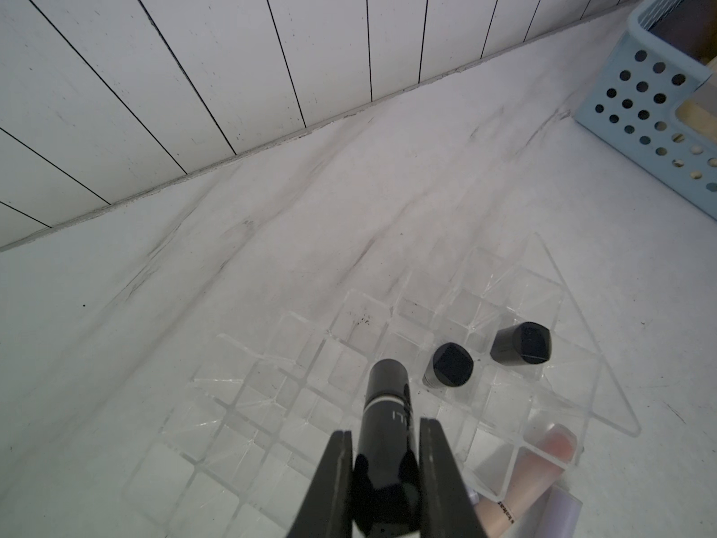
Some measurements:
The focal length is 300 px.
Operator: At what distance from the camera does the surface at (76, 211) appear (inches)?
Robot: approx. 11.4 inches
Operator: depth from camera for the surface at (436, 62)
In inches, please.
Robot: approx. 12.1 inches
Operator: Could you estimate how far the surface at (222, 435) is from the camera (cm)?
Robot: approx. 21.0 centimetres
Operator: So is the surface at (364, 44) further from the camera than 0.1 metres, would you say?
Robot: yes
